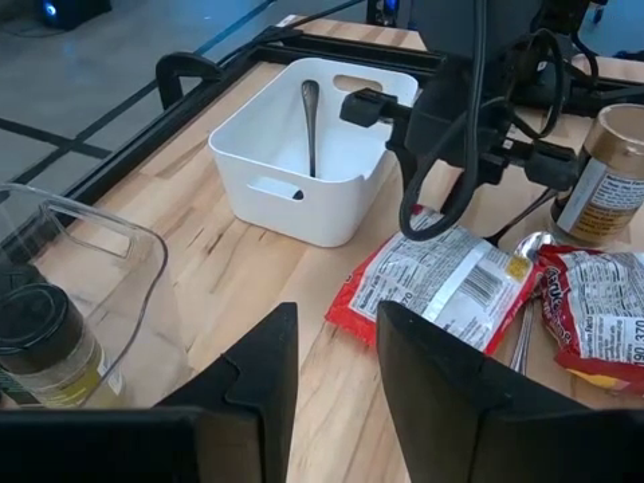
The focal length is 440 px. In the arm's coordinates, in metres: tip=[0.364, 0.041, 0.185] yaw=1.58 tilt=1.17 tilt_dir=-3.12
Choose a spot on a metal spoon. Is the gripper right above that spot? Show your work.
Metal spoon: at (540, 239)
Spot straight below the gripper: below the image
Error right in the image ≈ 0.179 m
Error up in the image ≈ 0.198 m
Image right, in the arm's axes = (cos(yaw), sin(yaw)) = (cos(1.58), sin(1.58)) = (-0.009, 1.000)
Image up, in the arm's axes = (-sin(yaw), cos(yaw)) = (-1.000, -0.009)
Move = error right × image right + error up × image up = 0.179 × (-0.009, 1.000) + 0.198 × (-1.000, -0.009) = (-0.200, 0.177) m
Goal = tip + move = (0.364, 0.041) + (-0.200, 0.177) = (0.164, 0.218) m
Length of the move = √((-0.200)² + 0.177²) = 0.267 m
Lined up (within 0.02 m)? 0.267 ≥ 0.02, so no
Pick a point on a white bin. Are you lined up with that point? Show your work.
White bin: at (256, 142)
Spot straight below the gripper: below the image
Error right in the image ≈ -0.063 m
Error up in the image ≈ 0.326 m
Image right, in the arm's axes = (cos(yaw), sin(yaw)) = (cos(1.58), sin(1.58)) = (-0.009, 1.000)
Image up, in the arm's axes = (-sin(yaw), cos(yaw)) = (-1.000, -0.009)
Move = error right × image right + error up × image up = -0.063 × (-0.009, 1.000) + 0.326 × (-1.000, -0.009) = (-0.325, -0.066) m
Goal = tip + move = (0.364, 0.041) + (-0.325, -0.066) = (0.039, -0.025) m
Length of the move = √((-0.325)² + (-0.066)²) = 0.332 m
Lined up (within 0.02 m)? 0.332 ≥ 0.02, so no
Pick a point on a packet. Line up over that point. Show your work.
Packet: at (448, 275)
Spot straight below the gripper: below the image
Error right in the image ≈ 0.085 m
Error up in the image ≈ 0.140 m
Image right, in the arm's axes = (cos(yaw), sin(yaw)) = (cos(1.58), sin(1.58)) = (-0.009, 1.000)
Image up, in the arm's axes = (-sin(yaw), cos(yaw)) = (-1.000, -0.009)
Move = error right × image right + error up × image up = 0.085 × (-0.009, 1.000) + 0.140 × (-1.000, -0.009) = (-0.141, 0.084) m
Goal = tip + move = (0.364, 0.041) + (-0.141, 0.084) = (0.223, 0.125) m
Length of the move = √((-0.141)² + 0.084²) = 0.164 m
Lined up before moving (within 0.02 m)? 0.164 ≥ 0.02, so no
